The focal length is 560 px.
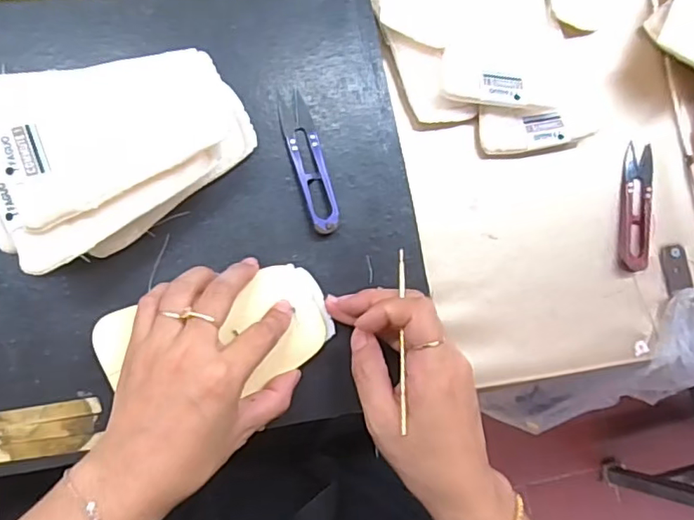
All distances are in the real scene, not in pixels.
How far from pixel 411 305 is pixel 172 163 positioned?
15.8 cm

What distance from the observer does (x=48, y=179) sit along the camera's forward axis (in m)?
0.289

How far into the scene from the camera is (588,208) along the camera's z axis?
0.449 metres

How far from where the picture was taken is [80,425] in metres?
0.336

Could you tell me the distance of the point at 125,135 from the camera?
30.8cm

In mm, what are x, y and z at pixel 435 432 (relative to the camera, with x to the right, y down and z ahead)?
(47, 94, 312)

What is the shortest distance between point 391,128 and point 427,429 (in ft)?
0.666

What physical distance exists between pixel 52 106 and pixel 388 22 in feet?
0.785

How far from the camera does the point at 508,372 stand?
42.6cm

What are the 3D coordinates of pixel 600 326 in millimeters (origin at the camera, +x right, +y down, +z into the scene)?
(190, 50, 447)

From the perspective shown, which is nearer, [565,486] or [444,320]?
[444,320]

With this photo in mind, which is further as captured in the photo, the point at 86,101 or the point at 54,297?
the point at 54,297

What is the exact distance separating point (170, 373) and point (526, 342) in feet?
0.875

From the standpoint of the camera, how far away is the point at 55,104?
11.69 inches

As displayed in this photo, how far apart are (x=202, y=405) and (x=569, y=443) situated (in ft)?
3.673

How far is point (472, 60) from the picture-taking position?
1.360 ft

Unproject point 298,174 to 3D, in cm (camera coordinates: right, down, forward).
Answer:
(-3.4, -5.8, 37.3)

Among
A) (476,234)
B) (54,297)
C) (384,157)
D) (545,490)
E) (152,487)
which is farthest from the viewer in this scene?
(545,490)

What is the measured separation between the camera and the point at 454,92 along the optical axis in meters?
0.412

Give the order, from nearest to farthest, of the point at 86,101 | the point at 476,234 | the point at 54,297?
the point at 86,101 < the point at 54,297 < the point at 476,234

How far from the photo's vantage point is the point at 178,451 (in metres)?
0.279

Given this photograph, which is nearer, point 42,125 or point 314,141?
point 42,125

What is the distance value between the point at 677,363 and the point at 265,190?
0.331 meters
